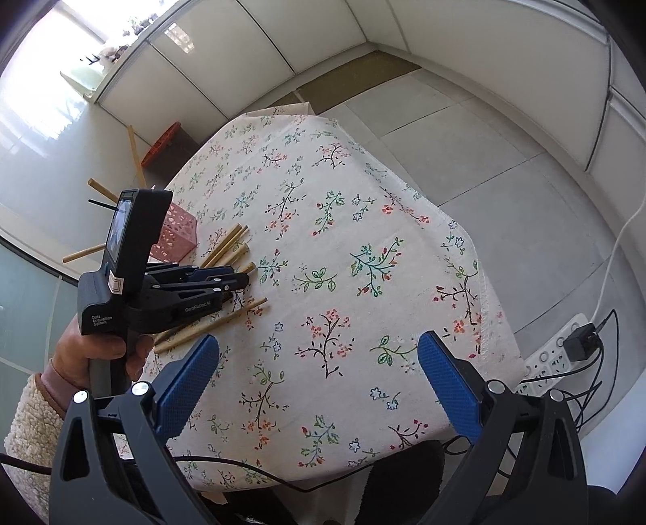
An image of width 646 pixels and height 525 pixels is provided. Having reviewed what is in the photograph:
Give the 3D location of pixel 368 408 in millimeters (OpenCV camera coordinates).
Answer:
(37, 105, 161)

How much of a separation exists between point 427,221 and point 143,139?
137.9 centimetres

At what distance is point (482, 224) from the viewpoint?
1.346 feet

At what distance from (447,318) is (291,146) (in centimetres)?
30.6

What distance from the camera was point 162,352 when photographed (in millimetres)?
306

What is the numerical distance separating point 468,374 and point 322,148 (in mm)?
298

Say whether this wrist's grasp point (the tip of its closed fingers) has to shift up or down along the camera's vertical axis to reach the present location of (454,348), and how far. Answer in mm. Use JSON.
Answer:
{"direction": "down", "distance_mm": 20}

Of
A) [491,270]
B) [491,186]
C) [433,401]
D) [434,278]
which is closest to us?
[433,401]

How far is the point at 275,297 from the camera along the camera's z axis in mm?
240

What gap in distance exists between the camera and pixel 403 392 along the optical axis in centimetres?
15.5

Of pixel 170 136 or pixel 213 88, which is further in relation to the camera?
pixel 213 88

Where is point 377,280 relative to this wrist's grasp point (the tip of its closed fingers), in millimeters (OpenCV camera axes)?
(46, -26, 69)

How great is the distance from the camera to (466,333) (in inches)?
5.88

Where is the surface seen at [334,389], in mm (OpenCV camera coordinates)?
(13, 96, 179)

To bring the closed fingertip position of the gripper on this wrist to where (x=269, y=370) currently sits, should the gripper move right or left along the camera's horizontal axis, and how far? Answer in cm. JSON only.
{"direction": "left", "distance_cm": 4.7}

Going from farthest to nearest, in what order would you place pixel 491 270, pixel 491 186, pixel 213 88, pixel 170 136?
pixel 213 88 > pixel 170 136 > pixel 491 186 > pixel 491 270

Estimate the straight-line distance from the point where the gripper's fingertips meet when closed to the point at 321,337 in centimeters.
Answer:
7.6

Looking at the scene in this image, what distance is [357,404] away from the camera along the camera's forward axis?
0.545 ft

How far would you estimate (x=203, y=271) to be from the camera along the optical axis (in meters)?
0.255

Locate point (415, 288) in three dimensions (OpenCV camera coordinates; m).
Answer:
(0.074, 0.017, 0.180)

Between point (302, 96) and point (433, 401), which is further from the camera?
point (302, 96)

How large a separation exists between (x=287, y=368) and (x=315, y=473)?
0.326ft

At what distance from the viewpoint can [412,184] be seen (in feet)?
1.712

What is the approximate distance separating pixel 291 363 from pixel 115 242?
17.9 centimetres

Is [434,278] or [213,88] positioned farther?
[213,88]

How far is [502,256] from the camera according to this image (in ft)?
1.219

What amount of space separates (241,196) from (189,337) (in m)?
0.210
